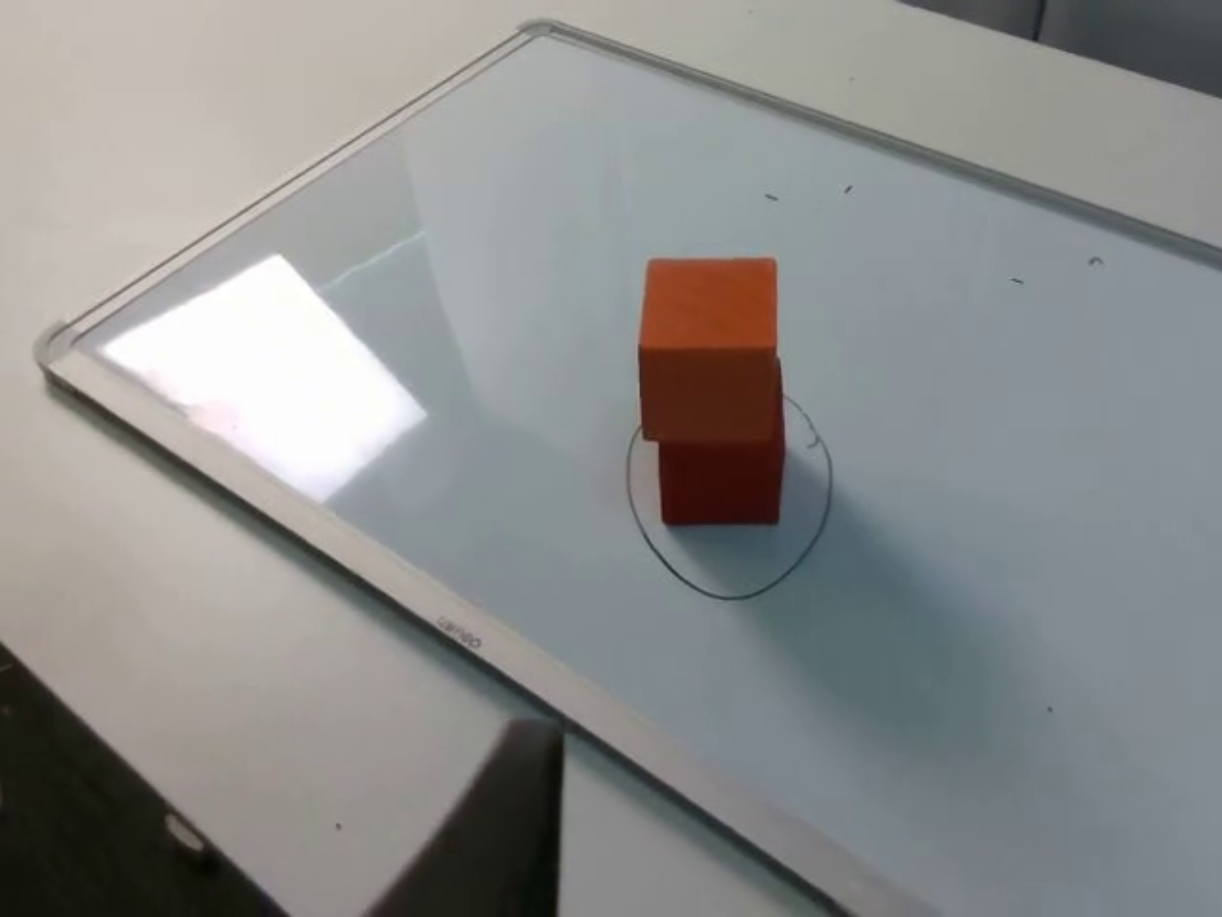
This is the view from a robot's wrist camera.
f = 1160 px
Tell me if the orange cube at pixel (711, 381) would slide into a 20 millimetres opening without touching the sides. Return a boolean.
False
What depth would a depth sensor at the camera report for the orange cube at pixel (711, 381) (mm)?
414
What's the physical length of the orange cube at pixel (711, 381) (mm)?
67
